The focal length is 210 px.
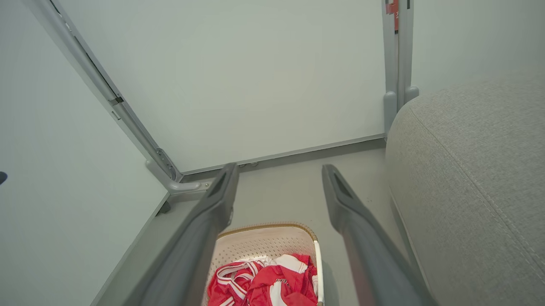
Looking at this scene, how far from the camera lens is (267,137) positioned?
2.832 feet

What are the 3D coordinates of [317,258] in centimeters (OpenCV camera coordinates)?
(8.6, 20.1, 39.4)

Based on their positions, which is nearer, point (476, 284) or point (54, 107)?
point (476, 284)

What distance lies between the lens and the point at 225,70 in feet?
2.366

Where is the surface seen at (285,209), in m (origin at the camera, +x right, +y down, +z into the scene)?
(0.049, 0.202, 0.745)

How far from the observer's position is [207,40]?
2.200 feet

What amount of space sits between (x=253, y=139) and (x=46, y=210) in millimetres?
660

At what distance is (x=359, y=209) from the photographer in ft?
0.259

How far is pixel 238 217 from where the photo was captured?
793mm

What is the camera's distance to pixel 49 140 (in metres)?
0.552

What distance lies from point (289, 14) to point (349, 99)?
1.094 ft

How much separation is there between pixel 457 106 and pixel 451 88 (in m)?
0.082

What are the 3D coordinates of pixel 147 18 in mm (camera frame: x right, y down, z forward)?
(-397, -431, 649)

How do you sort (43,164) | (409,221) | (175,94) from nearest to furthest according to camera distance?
(409,221) < (43,164) < (175,94)

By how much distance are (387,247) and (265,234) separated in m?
0.509

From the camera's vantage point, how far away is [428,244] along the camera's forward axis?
0.317 meters

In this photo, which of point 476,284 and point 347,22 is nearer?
point 476,284

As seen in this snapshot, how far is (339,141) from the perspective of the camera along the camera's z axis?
2.723 ft

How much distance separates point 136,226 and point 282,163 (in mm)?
626

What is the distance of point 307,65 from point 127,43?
623 millimetres

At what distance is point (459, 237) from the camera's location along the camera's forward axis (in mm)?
246

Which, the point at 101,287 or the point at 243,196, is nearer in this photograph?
the point at 101,287

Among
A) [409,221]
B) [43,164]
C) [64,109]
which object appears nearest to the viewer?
[409,221]
